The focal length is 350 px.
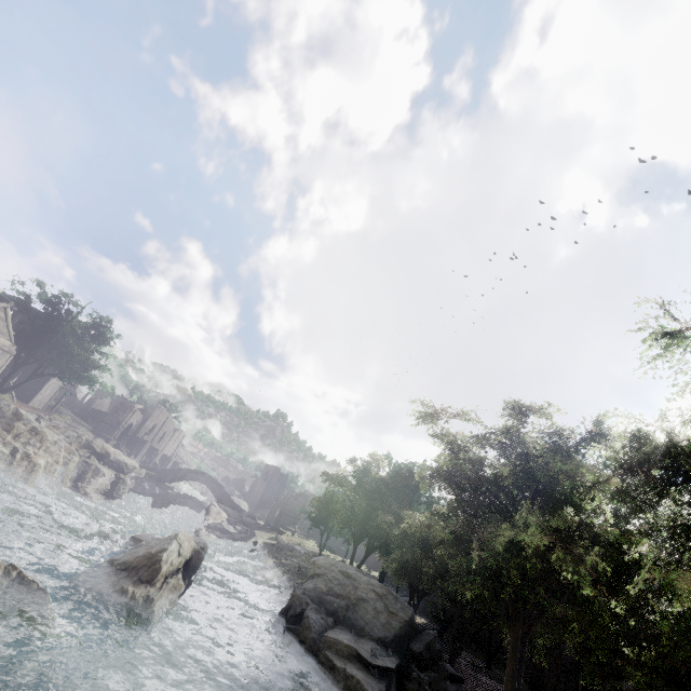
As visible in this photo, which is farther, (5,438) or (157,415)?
(157,415)

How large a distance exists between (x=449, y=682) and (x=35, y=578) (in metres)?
16.7

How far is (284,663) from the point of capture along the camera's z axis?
49.3ft

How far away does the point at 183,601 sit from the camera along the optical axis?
18766 mm

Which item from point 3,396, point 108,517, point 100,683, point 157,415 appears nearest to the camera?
point 100,683

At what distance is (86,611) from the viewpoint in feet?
41.3

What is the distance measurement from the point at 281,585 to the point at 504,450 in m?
20.7

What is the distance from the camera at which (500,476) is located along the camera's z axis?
43.3 ft

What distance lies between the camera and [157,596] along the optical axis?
13.6m

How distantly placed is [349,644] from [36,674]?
37.3 ft

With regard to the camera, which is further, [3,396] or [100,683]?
[3,396]

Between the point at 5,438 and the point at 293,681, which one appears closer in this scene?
the point at 293,681

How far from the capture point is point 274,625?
18906 millimetres

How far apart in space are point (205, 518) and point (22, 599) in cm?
3537

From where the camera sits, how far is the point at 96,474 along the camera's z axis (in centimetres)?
3428

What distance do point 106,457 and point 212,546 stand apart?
1643 centimetres

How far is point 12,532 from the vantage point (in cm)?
1716

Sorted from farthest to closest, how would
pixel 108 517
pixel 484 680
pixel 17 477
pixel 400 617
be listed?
1. pixel 108 517
2. pixel 17 477
3. pixel 484 680
4. pixel 400 617

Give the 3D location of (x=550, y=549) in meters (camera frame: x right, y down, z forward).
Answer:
(6.13, 6.10, 10.35)

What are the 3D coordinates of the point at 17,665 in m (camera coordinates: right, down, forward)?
(-9.11, 8.90, 9.61)

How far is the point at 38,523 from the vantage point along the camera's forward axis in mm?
19906

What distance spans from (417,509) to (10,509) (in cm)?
2694

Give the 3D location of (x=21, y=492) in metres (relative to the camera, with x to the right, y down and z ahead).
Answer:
(-21.26, 9.66, 22.64)
